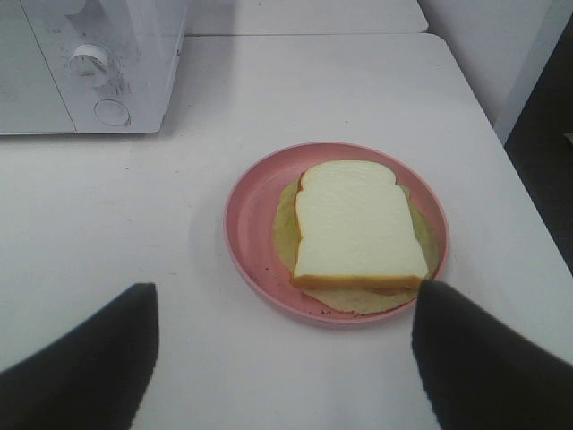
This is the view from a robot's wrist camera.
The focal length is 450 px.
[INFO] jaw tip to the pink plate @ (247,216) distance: 33 cm
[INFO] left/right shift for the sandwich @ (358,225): right 7 cm
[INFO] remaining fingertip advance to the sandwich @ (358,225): 25 cm
